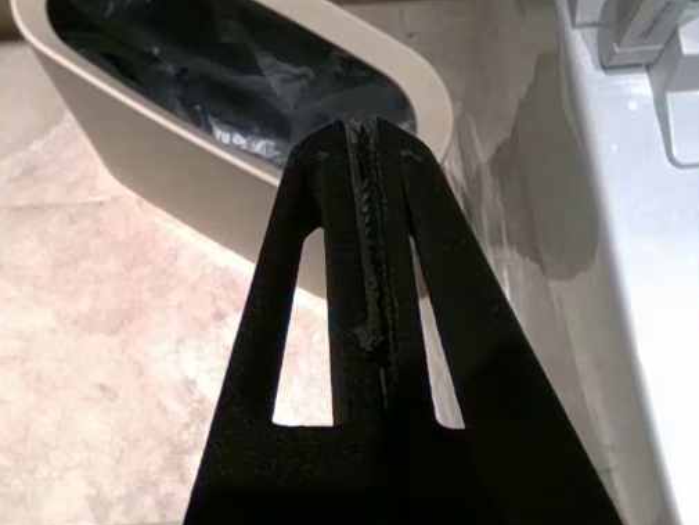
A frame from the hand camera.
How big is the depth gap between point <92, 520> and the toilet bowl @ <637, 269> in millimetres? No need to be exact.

About 357 mm

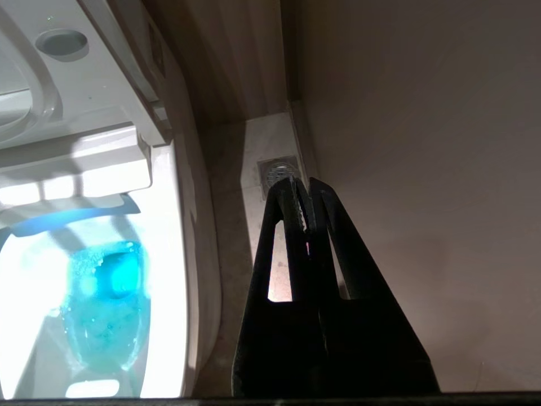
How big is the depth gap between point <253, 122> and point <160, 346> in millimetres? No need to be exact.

About 578 mm

